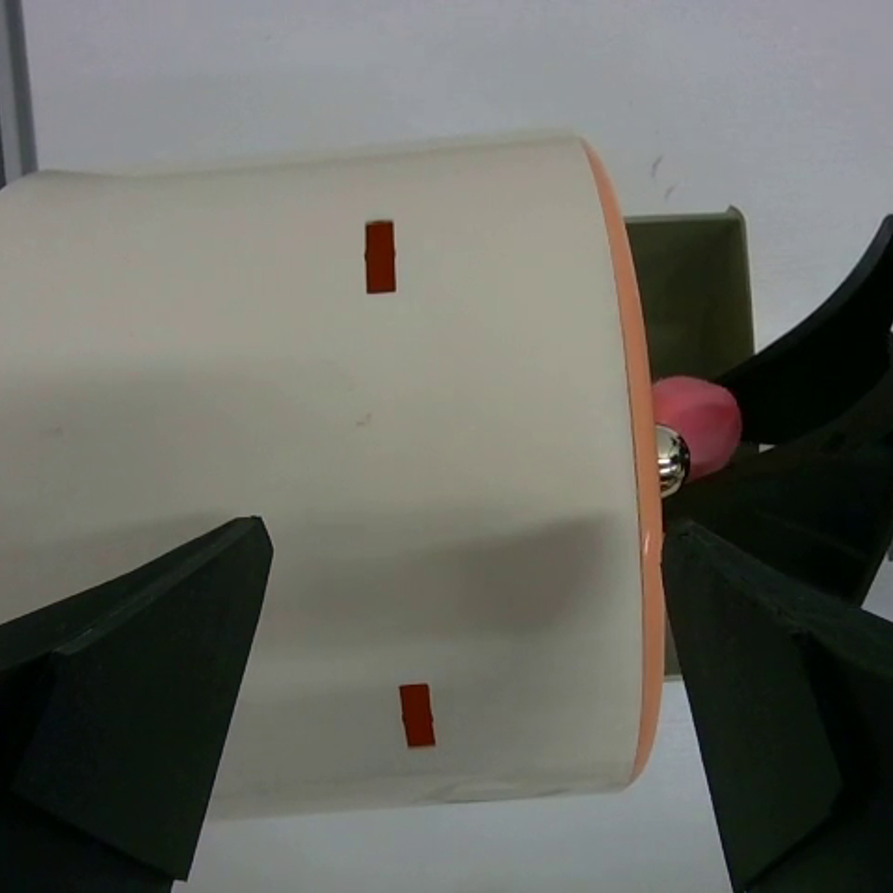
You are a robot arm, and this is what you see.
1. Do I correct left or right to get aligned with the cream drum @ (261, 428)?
Left.
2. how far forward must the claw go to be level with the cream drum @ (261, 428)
Approximately 3.0 centimetres.
